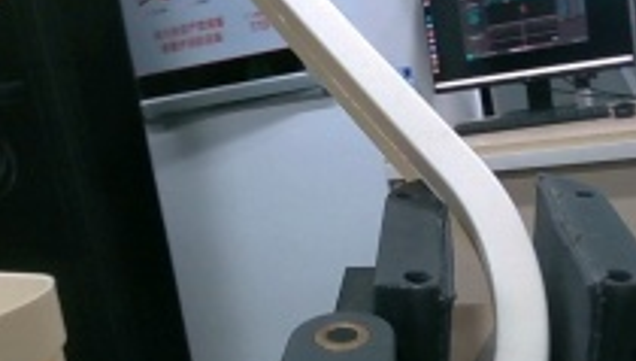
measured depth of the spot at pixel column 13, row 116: 68.0 in
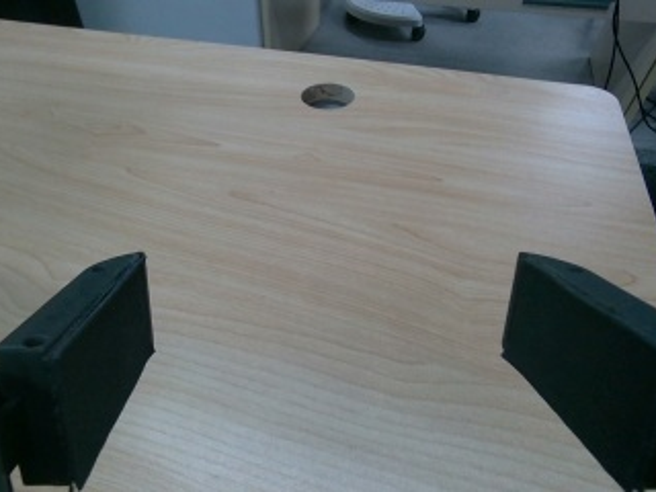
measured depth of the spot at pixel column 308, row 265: 10.7 in
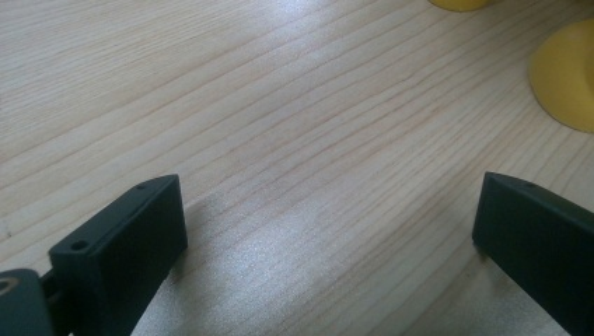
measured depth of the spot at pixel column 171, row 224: 3.1 in
